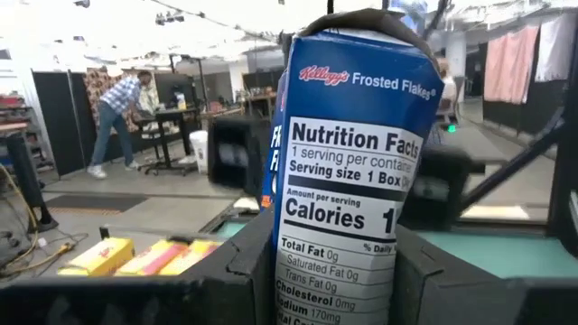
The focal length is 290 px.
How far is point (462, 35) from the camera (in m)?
4.87
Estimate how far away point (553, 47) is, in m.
4.06
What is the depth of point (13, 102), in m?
4.32
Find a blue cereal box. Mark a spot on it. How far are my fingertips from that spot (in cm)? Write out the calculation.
Where the fingertips would meet: pixel (318, 216), depth ≈ 11.0 cm
Blue cereal box: pixel (364, 87), depth ≈ 6.7 cm
Forward = object depth - fingertip depth = 6.7 - 11.0 = -4.3 cm
Right of the fingertips ≈ 0.7 cm
Down from the fingertips ≈ -3.7 cm
Straight-line distance = √(forward² + right² + down²) = √((-4.3)² + 0.7² + (-3.7)²) = 5.7 cm
